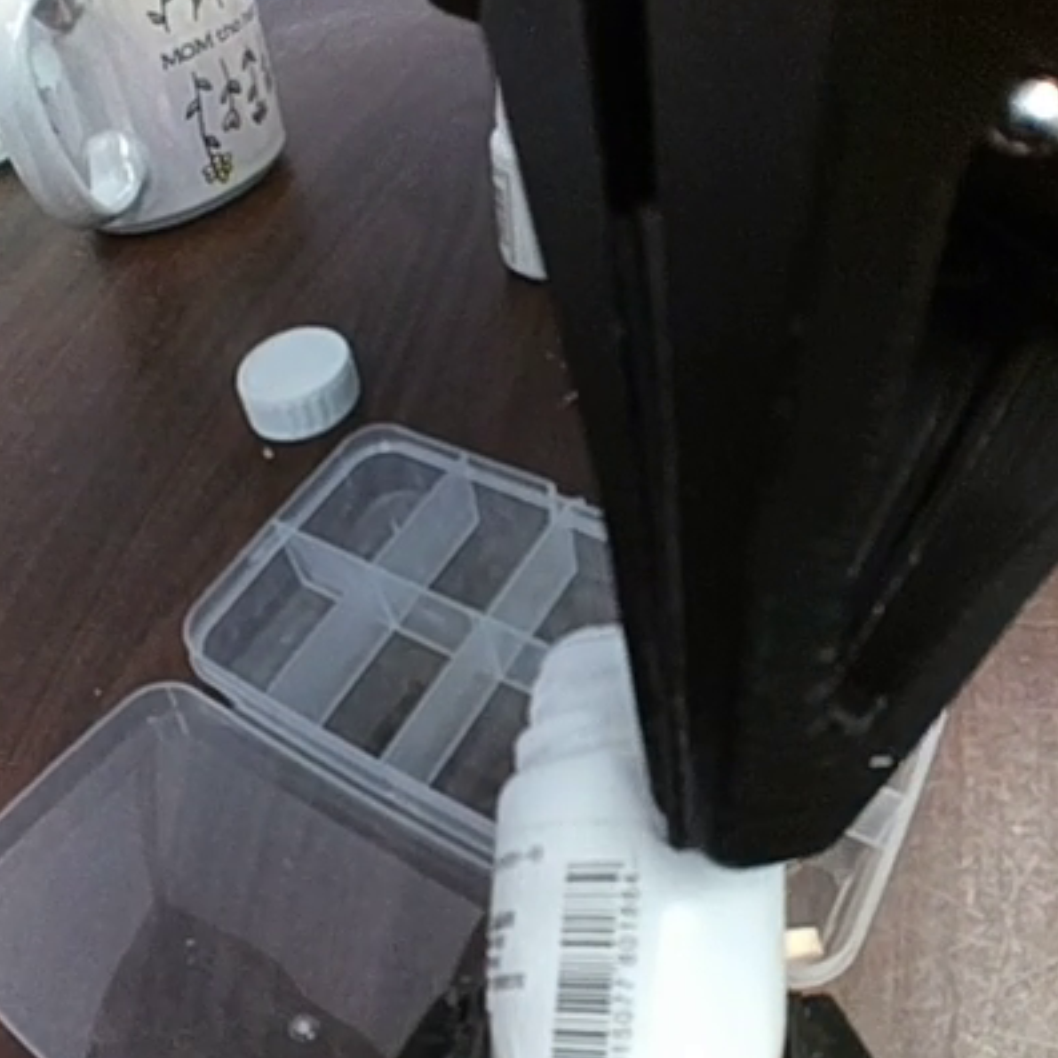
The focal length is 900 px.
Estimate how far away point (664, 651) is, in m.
0.069
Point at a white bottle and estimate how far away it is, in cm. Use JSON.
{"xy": [638, 982], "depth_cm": 7.6}
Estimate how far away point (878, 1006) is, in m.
0.126
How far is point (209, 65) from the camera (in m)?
0.241
